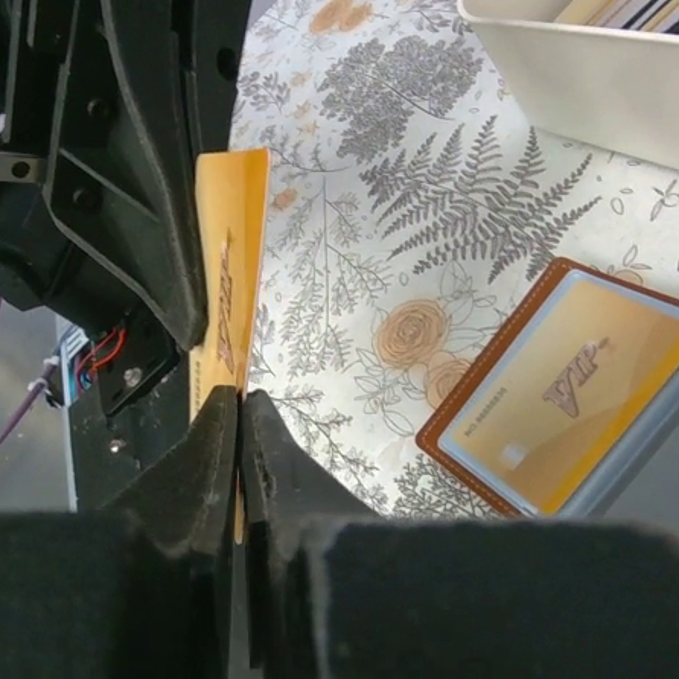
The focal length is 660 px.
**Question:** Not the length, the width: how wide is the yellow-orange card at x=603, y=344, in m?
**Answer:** Roughly 0.055 m.

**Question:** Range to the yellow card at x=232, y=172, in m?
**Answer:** It's 0.148 m away.

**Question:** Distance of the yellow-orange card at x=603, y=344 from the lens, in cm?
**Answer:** Approximately 24.8 cm.

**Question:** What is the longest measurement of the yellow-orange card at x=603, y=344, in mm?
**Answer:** I'd guess 91 mm.

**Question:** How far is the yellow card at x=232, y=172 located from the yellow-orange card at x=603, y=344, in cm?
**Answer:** They're about 17.6 cm apart.

